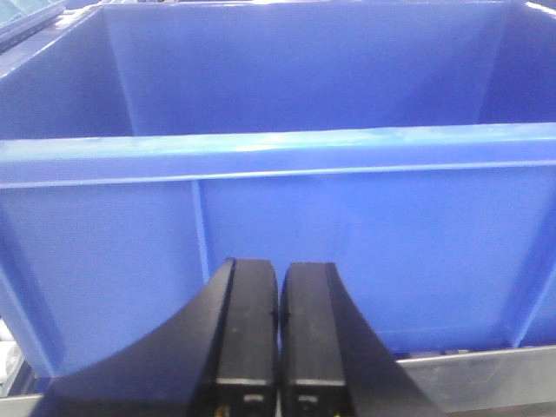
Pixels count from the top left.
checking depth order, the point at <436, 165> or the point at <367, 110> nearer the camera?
point at <436, 165>
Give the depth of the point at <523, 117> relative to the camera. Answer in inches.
17.7
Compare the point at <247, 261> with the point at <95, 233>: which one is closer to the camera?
point at <247, 261>
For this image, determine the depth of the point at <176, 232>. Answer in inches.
8.5
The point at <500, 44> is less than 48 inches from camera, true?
yes
